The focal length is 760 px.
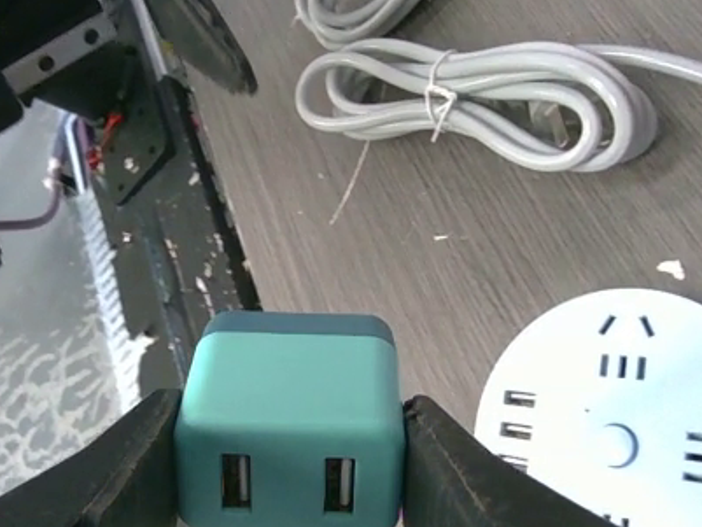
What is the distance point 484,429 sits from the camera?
0.287 meters

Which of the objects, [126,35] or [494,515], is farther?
[126,35]

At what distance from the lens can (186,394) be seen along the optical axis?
13.1 centimetres

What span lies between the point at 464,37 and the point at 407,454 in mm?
290

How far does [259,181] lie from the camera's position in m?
0.458

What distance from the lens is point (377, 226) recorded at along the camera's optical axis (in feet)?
1.265

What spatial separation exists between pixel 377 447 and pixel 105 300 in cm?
45.2

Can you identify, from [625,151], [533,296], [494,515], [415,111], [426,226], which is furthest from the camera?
[426,226]

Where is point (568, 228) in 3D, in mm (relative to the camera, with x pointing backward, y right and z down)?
(-317, 88, -14)

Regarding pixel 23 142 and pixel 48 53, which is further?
pixel 23 142

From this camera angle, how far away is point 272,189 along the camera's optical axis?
44.7cm

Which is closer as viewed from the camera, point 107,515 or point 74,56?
point 107,515

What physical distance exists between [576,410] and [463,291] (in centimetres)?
9.1

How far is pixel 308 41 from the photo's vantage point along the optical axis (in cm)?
45.8

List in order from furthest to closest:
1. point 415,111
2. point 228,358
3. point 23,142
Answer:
1. point 23,142
2. point 415,111
3. point 228,358

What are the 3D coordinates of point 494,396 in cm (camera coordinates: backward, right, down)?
(-28.7, 5.4, 5.0)

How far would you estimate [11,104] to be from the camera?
0.269 m

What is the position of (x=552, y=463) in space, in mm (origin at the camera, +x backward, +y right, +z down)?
(-266, 71, 70)

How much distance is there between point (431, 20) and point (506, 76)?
0.108m

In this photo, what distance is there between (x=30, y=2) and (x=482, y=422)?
22.7cm

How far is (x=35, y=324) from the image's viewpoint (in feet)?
1.974

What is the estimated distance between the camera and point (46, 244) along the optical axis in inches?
24.40

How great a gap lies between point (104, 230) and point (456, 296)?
31.7cm
